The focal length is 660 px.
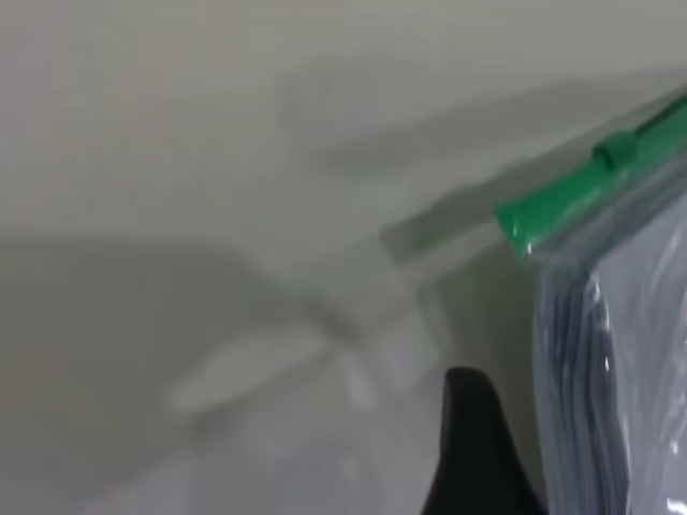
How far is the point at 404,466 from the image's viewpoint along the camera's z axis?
0.174 m

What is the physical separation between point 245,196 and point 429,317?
0.061 m

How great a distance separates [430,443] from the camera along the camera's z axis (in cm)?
18.1

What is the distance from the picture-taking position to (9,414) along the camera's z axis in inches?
5.33

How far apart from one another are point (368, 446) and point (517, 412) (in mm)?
51

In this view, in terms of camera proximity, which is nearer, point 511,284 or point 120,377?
point 120,377

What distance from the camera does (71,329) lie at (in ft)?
0.477

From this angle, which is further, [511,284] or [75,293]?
[511,284]

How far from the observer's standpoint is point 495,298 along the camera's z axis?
197 mm

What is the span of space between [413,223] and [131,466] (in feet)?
0.313

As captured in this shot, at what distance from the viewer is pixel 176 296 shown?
15.4 centimetres

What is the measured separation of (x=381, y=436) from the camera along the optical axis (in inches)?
6.79

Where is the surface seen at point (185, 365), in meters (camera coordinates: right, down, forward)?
(-0.038, 0.023, 0.152)

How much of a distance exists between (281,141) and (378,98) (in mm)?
34

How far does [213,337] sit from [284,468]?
1.43 inches

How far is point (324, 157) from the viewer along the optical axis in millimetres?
178

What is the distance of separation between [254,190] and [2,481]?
8.5cm

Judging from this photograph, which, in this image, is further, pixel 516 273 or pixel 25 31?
pixel 516 273

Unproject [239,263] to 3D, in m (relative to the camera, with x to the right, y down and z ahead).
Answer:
(-0.027, 0.000, 0.162)

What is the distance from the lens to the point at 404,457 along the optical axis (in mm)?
175

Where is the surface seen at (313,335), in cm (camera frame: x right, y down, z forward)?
(-0.9, 1.8, 16.8)
